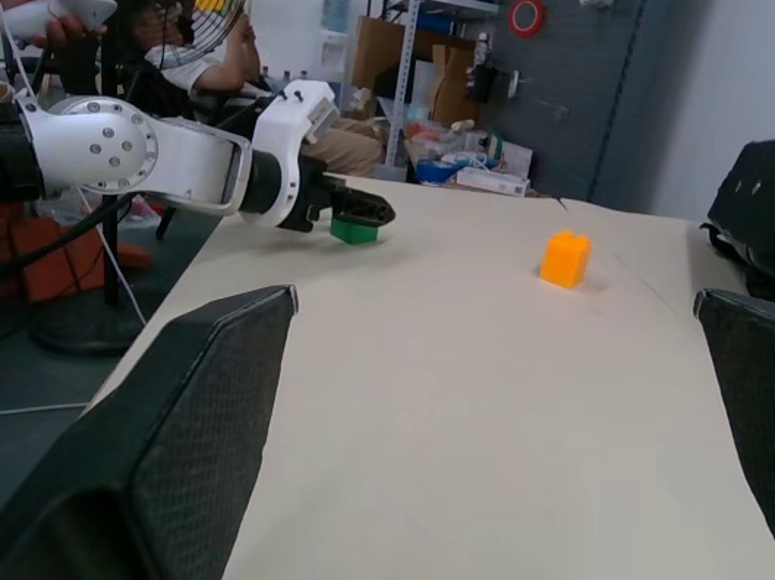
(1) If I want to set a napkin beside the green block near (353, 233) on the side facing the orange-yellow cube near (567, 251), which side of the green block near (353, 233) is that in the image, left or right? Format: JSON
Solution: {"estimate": "right"}
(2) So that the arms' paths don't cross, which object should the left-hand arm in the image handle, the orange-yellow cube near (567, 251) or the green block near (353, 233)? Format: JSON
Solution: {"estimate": "the green block"}
